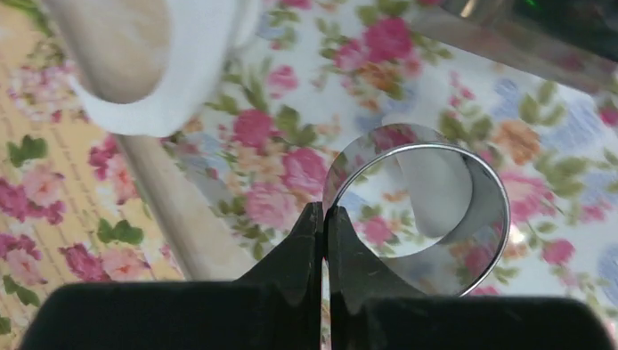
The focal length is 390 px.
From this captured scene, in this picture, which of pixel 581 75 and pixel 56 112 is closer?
pixel 581 75

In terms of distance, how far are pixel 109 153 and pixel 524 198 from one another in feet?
0.847

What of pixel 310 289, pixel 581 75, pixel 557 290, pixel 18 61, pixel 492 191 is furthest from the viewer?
pixel 18 61

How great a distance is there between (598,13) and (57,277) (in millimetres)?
386

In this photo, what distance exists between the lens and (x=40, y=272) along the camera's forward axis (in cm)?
30.5

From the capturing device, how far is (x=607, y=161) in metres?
0.187

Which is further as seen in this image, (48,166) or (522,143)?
(48,166)

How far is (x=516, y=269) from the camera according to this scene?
0.213m

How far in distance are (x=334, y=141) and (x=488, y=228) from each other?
0.329ft

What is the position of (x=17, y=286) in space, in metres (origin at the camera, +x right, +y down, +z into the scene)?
(-0.233, 0.089, 0.317)

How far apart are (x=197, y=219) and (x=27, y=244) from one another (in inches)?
5.77

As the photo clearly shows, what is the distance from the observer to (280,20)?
8.27 inches

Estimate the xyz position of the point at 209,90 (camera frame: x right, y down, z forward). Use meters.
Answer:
(-0.052, -0.045, 0.204)

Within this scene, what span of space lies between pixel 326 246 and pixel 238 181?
0.146 m

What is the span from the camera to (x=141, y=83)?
0.805ft

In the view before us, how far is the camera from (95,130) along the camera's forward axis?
259 millimetres

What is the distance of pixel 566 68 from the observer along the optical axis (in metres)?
0.180

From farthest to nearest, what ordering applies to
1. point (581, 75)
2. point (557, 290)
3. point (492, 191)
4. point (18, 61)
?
point (18, 61), point (557, 290), point (581, 75), point (492, 191)

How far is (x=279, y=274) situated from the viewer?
81 millimetres

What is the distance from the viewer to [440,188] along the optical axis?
0.162 m

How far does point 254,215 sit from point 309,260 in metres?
0.161

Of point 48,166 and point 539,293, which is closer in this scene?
point 539,293

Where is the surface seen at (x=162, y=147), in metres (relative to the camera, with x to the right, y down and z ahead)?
(-0.087, -0.017, 0.233)
